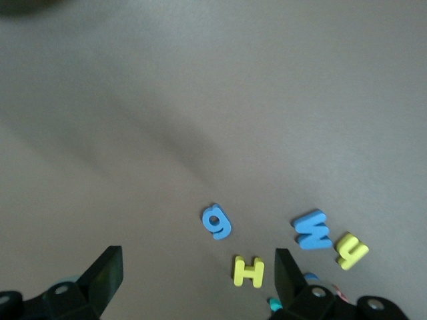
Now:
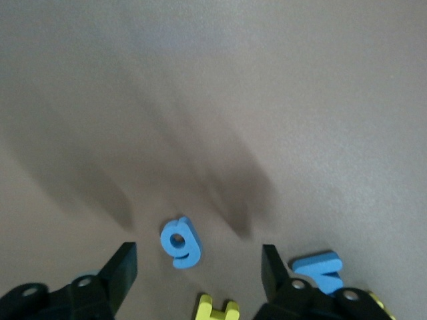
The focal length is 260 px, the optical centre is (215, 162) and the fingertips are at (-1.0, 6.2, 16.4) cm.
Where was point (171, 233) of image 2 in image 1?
[209, 215]
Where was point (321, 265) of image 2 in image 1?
[312, 219]
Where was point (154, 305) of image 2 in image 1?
[204, 269]
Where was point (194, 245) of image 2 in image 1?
[226, 222]
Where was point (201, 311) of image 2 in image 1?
[237, 267]
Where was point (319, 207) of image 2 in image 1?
[303, 181]
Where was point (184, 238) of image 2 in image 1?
[218, 218]
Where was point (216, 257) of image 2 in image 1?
[242, 227]
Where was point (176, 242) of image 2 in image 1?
[213, 221]
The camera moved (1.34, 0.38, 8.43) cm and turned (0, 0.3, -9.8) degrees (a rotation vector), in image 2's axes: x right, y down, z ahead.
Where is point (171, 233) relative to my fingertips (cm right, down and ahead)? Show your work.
In image 1: (209, 215)
Lens distortion: small
With the camera's turn undone = (209, 215) rotated by (0, -0.3, 9.8) degrees = (199, 213)
Parallax in x = 199 - 171 = 28 px
Pixels from centre = 199 - 215 = -16 px
Depth = (focal length * move right - pixels from centre * move ahead) / parallax = (260 * 1.34 - (-16) * 8.43) / 28 = (348.4 - (-134.88)) / 28 = 483.28 / 28 = 17.3 cm
Right of the camera = (x - centre x) * depth / focal length = (171 - 215) * 17.3 / 260 = -2.9 cm
Down from the camera = (y - centre y) * depth / focal length = (233 - 162) * 17.3 / 260 = 4.7 cm
Offset = (right, down, depth) - fingertips = (-2.9, 4.7, 17.3) - (-1.0, 6.2, 16.4) = (-1.9, -1.5, 0.9) cm
Between the fingers? maybe
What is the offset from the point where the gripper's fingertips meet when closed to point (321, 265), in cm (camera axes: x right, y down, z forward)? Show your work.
In image 1: (312, 219)
Lens distortion: small
With the camera's turn undone = (312, 219) rotated by (0, -0.3, 9.8) degrees = (299, 234)
Parallax in y = 234 - 265 = -31 px
Pixels from centre = 234 - 162 = 72 px
Depth = (focal length * move down - pixels from centre * move ahead) / parallax = (260 * 0.38 - 72 * 8.43) / (-31) = (98.8 - 606.96) / (-31) = -508.16 / (-31) = 16.4 cm
Right of the camera = (x - centre x) * depth / focal length = (321 - 215) * 16.4 / 260 = 6.7 cm
Down from the camera = (y - centre y) * depth / focal length = (265 - 162) * 16.4 / 260 = 6.5 cm
Offset = (right, down, depth) - fingertips = (6.7, 6.5, 16.4) - (-1.0, 6.2, 16.4) = (7.7, 0.3, 0.0) cm
Between the fingers? no
